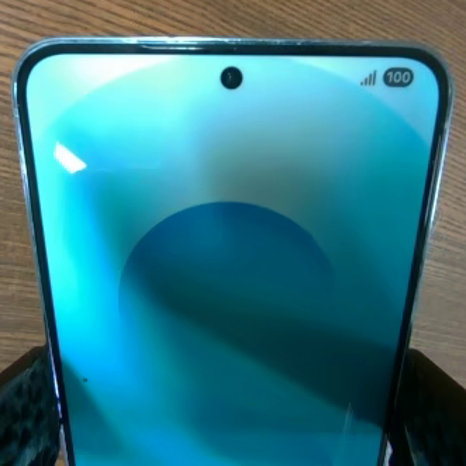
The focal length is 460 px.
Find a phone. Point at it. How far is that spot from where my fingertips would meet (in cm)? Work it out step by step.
Where the fingertips would meet: pixel (218, 375), depth ≈ 9.5 cm
Phone: pixel (230, 156), depth ≈ 8.0 cm
Ahead = object depth - fingertip depth = 8.0 - 9.5 = -1.5 cm
Right of the fingertips ≈ 0.2 cm
Down from the fingertips ≈ -4.4 cm
Total distance = √(ahead² + right² + down²) = √((-1.5)² + 0.2² + (-4.4)²) = 4.7 cm
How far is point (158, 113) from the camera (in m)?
0.079
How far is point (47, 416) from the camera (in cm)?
8.5
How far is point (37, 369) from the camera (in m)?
0.082
